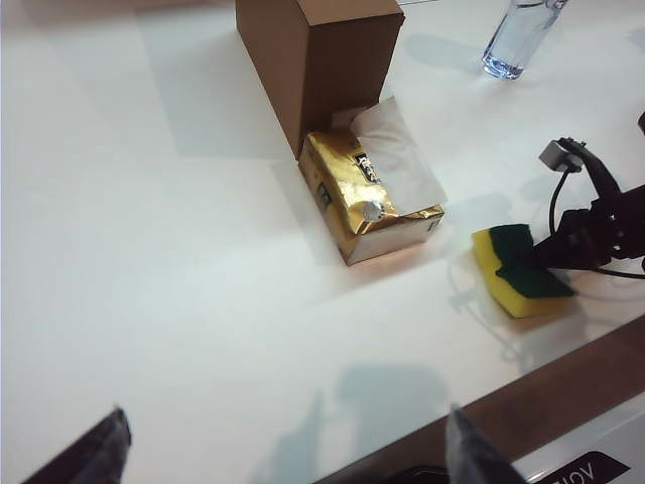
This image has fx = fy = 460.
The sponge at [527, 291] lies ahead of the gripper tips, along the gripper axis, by 31.6 cm.
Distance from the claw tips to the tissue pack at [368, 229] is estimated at 34.3 cm.
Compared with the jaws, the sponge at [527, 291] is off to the right.
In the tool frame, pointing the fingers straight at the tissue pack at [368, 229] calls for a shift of 4.1 cm right and 11.8 cm down.
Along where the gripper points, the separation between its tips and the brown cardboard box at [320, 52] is 37.3 cm.
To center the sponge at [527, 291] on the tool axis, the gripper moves 20.2 cm right and 18.6 cm down.
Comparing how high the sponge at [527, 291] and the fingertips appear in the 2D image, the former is higher.
